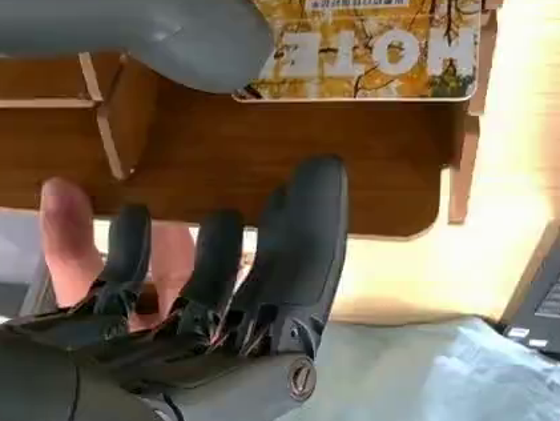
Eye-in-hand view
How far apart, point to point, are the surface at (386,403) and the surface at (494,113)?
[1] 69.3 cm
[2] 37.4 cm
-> 2
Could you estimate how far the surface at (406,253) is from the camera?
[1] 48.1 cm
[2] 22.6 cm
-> 1
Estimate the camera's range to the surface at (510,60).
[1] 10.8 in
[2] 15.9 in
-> 1
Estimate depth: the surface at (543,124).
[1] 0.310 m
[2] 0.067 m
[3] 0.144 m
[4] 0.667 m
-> 1
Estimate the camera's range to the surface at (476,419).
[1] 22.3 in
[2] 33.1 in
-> 1
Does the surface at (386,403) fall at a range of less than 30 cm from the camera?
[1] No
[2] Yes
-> 1
